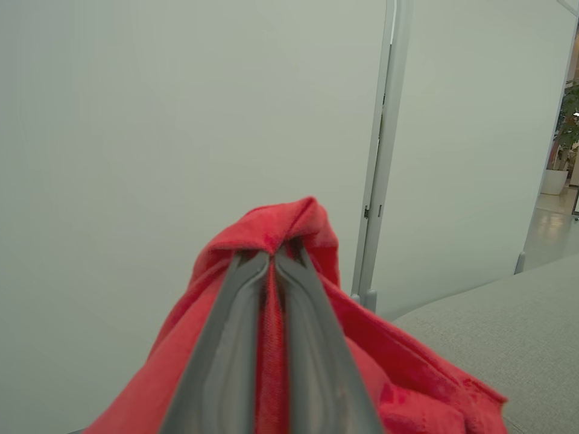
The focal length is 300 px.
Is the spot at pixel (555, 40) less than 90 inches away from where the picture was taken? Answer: yes
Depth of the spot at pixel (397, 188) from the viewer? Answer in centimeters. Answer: 85 centimeters
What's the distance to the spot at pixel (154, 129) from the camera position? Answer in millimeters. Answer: 474 millimeters
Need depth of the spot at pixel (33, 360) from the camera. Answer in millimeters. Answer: 469 millimeters
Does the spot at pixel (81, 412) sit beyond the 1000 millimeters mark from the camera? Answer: no
